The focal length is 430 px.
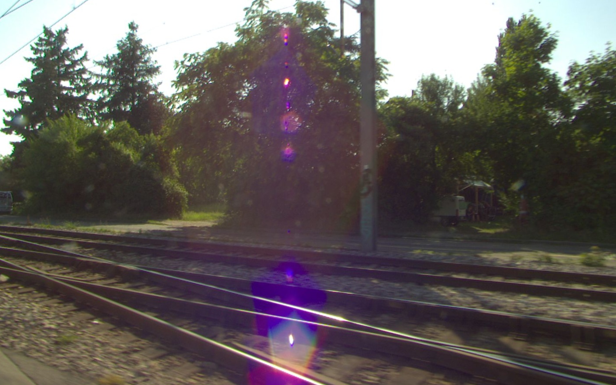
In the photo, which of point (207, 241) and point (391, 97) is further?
point (391, 97)

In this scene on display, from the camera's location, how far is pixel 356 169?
61.8 feet

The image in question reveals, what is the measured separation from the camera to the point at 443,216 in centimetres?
2549

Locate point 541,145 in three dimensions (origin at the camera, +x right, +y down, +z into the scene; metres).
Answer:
(8.79, -1.74, 16.65)

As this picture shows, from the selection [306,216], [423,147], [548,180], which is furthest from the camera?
[306,216]

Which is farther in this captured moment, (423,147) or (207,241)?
(423,147)

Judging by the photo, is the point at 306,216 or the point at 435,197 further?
the point at 435,197

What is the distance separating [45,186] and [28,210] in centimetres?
489

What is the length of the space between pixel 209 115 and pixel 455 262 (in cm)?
1277

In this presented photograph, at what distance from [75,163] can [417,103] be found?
2307 cm

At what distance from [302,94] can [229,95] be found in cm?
335

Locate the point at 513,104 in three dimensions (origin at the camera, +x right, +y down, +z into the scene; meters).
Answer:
(8.31, -3.44, 17.76)

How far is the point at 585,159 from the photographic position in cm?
1578

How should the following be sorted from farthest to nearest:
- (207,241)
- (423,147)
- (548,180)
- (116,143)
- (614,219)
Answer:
1. (116,143)
2. (423,147)
3. (548,180)
4. (614,219)
5. (207,241)

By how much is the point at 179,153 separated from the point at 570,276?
18.8 m

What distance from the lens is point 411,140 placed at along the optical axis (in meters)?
17.9

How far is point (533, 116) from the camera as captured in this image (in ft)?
57.5

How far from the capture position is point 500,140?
1749 centimetres

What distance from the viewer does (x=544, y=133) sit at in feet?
52.8

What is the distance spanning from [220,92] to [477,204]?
21443 millimetres

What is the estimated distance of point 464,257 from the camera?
393 inches

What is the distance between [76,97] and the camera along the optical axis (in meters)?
51.2

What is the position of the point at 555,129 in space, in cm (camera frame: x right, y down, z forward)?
(919, -225, 1641)
